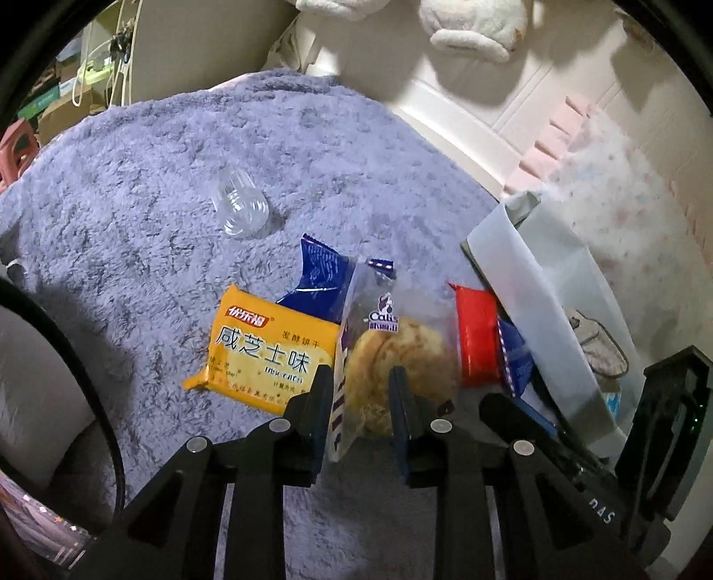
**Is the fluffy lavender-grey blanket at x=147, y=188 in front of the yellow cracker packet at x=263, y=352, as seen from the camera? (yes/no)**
no

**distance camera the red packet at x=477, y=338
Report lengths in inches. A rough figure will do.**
It's 9 inches away.

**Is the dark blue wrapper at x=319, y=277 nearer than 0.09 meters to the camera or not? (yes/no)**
no

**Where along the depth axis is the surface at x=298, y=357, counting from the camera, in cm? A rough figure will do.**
Its depth is about 16 centimeters.

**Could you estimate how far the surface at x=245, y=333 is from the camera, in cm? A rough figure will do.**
Close to 16 centimeters.

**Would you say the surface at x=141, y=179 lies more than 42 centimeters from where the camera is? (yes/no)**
no

